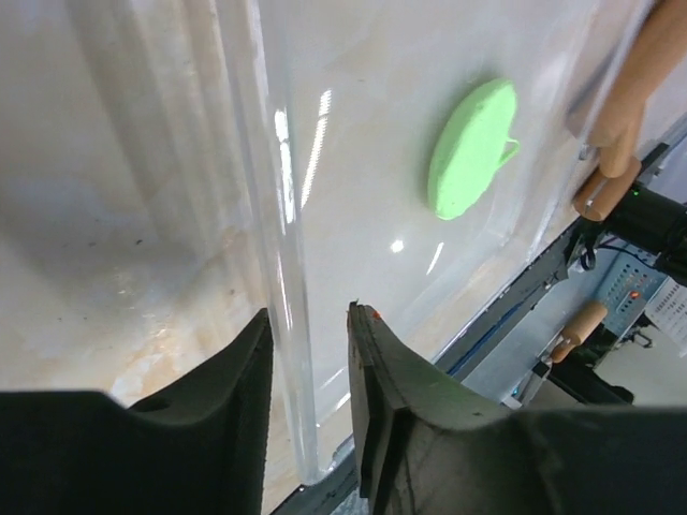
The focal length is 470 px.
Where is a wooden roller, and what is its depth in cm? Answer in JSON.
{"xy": [678, 21], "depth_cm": 27.9}
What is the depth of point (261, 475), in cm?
9.1
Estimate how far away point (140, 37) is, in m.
0.095
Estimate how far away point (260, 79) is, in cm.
12.1
